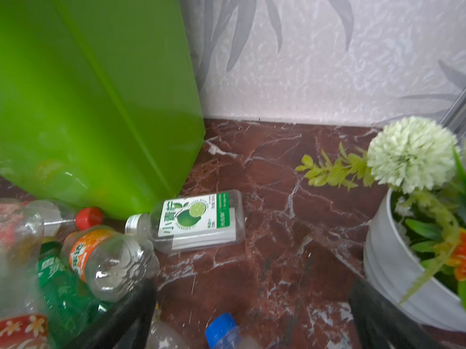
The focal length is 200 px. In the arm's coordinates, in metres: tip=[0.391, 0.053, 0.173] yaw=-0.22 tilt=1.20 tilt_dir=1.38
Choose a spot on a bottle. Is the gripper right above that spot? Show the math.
Bottle: pixel (202, 221)
Where the gripper would land: (260, 331)
Error right in the picture ≈ -0.071 m
Error up in the picture ≈ 0.108 m
Picture right, in the arm's axes = (cos(yaw), sin(yaw)) = (cos(-0.22), sin(-0.22)) = (0.976, -0.218)
Picture up, in the arm's axes = (-sin(yaw), cos(yaw)) = (0.218, 0.976)
Move = error right * picture right + error up * picture up = -0.071 * (0.976, -0.218) + 0.108 * (0.218, 0.976) = (-0.046, 0.121) m
Goal = tip + move = (0.391, 0.053) + (-0.046, 0.121) = (0.345, 0.174) m
Distance to move = sqrt((-0.046)^2 + 0.121^2) = 0.129 m
Lined up (within 0.02 m)? 0.129 >= 0.02, so no
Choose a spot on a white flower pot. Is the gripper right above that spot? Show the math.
White flower pot: pixel (392, 267)
Where the gripper would land: (260, 331)
Error right in the picture ≈ 0.118 m
Error up in the picture ≈ 0.032 m
Picture right, in the arm's axes = (cos(yaw), sin(yaw)) = (cos(-0.22), sin(-0.22)) = (0.976, -0.218)
Picture up, in the arm's axes = (-sin(yaw), cos(yaw)) = (0.218, 0.976)
Move = error right * picture right + error up * picture up = 0.118 * (0.976, -0.218) + 0.032 * (0.218, 0.976) = (0.122, 0.006) m
Goal = tip + move = (0.391, 0.053) + (0.122, 0.006) = (0.513, 0.059) m
Distance to move = sqrt(0.122^2 + 0.006^2) = 0.122 m
Lined up (within 0.02 m)? 0.122 >= 0.02, so no
